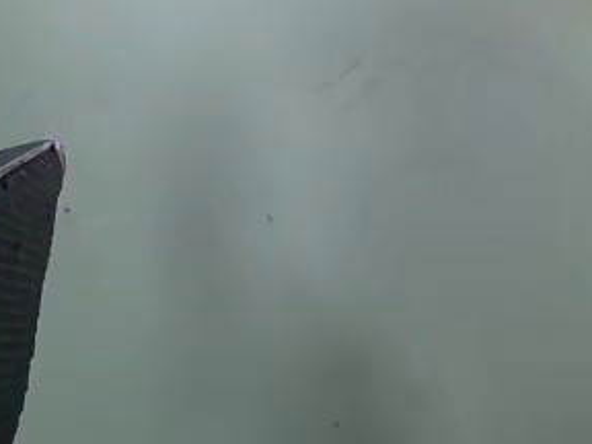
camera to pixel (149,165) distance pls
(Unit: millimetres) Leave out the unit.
186

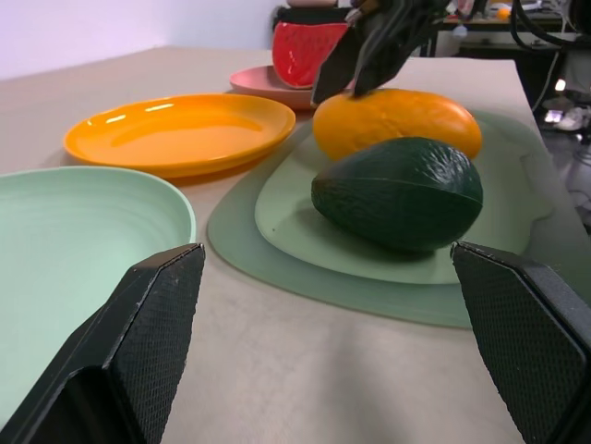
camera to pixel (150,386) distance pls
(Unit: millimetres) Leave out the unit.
67

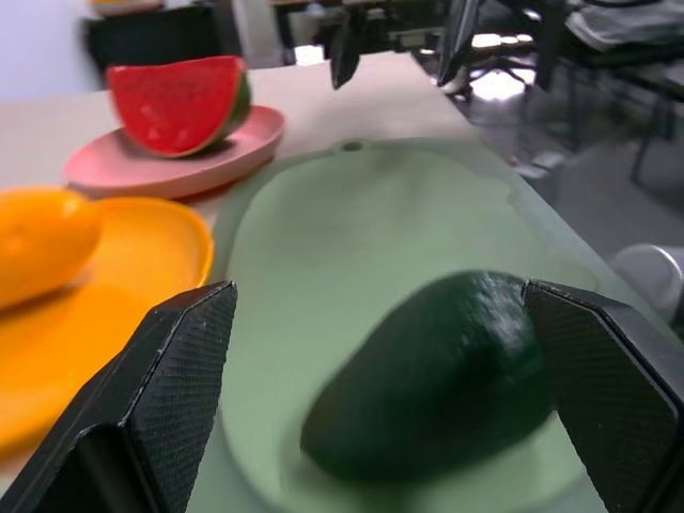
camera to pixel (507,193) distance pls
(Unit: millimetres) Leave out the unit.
267

